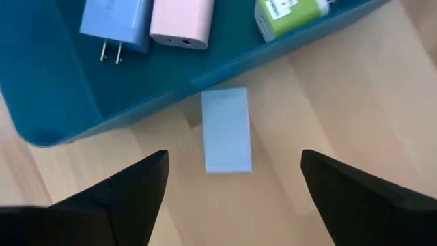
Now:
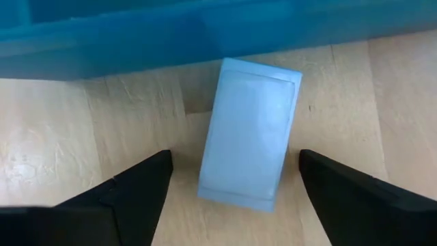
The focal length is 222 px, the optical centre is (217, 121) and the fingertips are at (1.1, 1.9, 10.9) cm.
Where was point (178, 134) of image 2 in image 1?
[189, 141]
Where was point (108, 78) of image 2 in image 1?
[143, 119]
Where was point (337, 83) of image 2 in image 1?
[275, 85]
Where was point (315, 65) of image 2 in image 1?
[258, 77]
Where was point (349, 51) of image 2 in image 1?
[277, 64]
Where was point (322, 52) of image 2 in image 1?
[261, 70]
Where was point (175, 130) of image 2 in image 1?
[187, 139]
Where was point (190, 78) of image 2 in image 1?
[187, 107]
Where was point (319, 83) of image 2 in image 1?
[264, 88]
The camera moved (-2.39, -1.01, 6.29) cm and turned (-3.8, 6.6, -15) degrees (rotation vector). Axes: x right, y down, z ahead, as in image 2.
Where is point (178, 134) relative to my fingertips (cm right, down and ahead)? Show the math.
Same point in image 1: (189, 141)
Lens distortion: small
Corrected for the turn = (189, 141) rotated by (3.8, -6.6, 15) degrees = (160, 115)
Disparity in y = 115 - 134 = -19 px
Pixels from centre = 115 - 121 = -6 px
Depth = (focal length * move down - pixels from centre * move ahead) / disparity = (222 * (-1.01) - (-6) * 6.29) / (-19) = (-224.22 - (-37.74)) / (-19) = -186.48 / (-19) = 9.8 cm
Right of the camera = (x - centre x) * depth / focal length = (178 - 217) * 9.8 / 222 = -1.7 cm
Down from the camera = (y - centre y) * depth / focal length = (134 - 121) * 9.8 / 222 = 0.6 cm
From the fingertips = (right, down, depth) - fingertips = (-1.7, 0.6, 9.8) - (1.1, 1.9, 10.9) = (-2.8, -1.3, -1.1) cm
Is that point where the fingertips would close? maybe
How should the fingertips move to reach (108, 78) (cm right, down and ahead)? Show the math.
Same point in image 1: (143, 119)
Lens distortion: small
Corrected for the turn = (143, 119) rotated by (3.8, -6.6, 15) degrees = (118, 80)
Disparity in x = 118 - 108 = 10 px
Pixels from centre = 118 - 217 = -99 px
Depth = (focal length * move right - pixels from centre * move ahead) / disparity = (222 * (-2.39) - (-99) * 6.29) / 10 = (-530.58 - (-622.71)) / 10 = 92.13 / 10 = 9.2 cm
Right of the camera = (x - centre x) * depth / focal length = (108 - 217) * 9.2 / 222 = -4.5 cm
Down from the camera = (y - centre y) * depth / focal length = (78 - 121) * 9.2 / 222 = -1.8 cm
From the fingertips = (right, down, depth) - fingertips = (-4.5, -1.8, 9.2) - (1.1, 1.9, 10.9) = (-5.6, -3.7, -1.7) cm
Is that point where the fingertips would close? no
